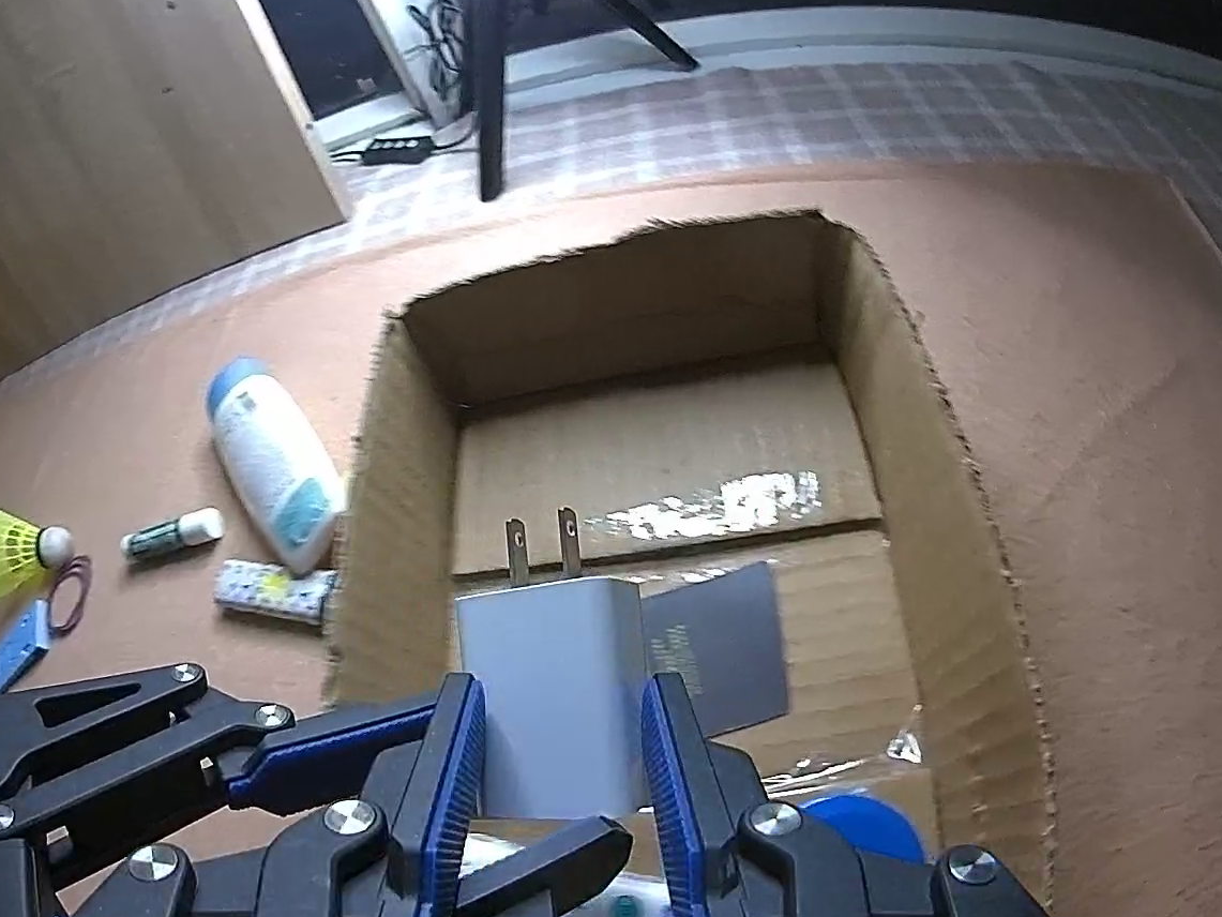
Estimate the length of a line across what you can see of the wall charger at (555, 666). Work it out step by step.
Real size ≈ 3.0 cm
Edge pixels: (473, 675), (645, 657)
Size in the image = √((645 - 473)² + (675 - 657)²) = 173 px
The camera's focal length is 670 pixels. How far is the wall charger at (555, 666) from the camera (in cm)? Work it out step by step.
Depth = focal length · real size / size in the image = 670 · 3.0 / 173 = 11.6 cm
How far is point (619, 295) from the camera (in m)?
0.226
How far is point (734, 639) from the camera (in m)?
0.197
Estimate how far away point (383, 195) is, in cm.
40.5
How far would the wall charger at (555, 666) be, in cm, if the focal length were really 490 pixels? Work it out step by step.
Depth = focal length · real size / size in the image = 490 · 3.0 / 173 = 8.5 cm
